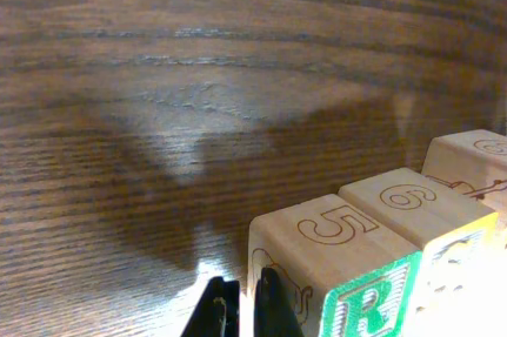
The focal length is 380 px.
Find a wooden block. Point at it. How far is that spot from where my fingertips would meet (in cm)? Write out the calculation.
Where the fingertips would meet: at (228, 296), depth ≈ 9.5 cm
Wooden block: at (445, 223), depth ≈ 9.7 cm
Forward = object depth - fingertip depth = 9.7 - 9.5 = 0.2 cm
Right of the fingertips ≈ 5.5 cm
Down from the fingertips ≈ -1.8 cm
Total distance = sqrt(forward^2 + right^2 + down^2) = sqrt(0.2^2 + 5.5^2 + (-1.8)^2) = 5.8 cm
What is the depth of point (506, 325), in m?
0.251
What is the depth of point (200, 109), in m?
0.083
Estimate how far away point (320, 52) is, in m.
0.092
